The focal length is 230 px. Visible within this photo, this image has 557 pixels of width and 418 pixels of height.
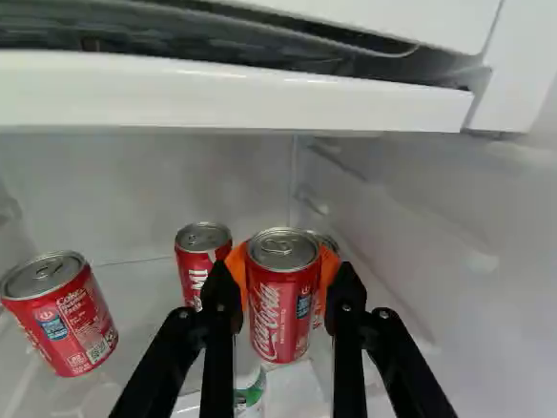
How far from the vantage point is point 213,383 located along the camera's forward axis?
0.287 ft

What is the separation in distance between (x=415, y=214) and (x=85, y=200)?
39.3 centimetres

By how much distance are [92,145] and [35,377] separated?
1.062 feet

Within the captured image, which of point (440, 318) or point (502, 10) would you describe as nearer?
point (502, 10)

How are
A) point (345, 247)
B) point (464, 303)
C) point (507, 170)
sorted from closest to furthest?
point (507, 170) < point (464, 303) < point (345, 247)

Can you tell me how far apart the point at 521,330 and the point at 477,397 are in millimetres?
59

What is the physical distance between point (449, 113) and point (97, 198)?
0.390 metres

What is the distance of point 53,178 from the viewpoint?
294 mm

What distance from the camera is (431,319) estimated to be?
0.160 metres

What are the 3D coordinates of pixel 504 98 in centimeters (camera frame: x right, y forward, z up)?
(9.4, 9.0, 4.6)

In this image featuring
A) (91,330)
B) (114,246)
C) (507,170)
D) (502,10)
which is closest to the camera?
(502,10)

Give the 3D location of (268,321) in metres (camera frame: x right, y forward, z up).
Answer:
(-0.007, 0.162, -0.081)

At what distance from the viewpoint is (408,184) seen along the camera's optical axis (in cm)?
17.3

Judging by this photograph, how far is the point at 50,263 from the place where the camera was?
0.620 feet

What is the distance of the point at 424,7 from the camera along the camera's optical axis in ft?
0.223

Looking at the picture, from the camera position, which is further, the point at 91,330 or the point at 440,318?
the point at 91,330

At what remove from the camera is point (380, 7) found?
68 mm

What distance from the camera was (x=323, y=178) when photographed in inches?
11.98

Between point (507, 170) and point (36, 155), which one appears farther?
point (36, 155)

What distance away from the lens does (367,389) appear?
207 mm

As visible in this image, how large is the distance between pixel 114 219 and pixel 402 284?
0.373 meters

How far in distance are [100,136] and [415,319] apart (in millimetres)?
398

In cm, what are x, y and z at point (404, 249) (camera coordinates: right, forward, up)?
(10.4, 18.0, -3.3)
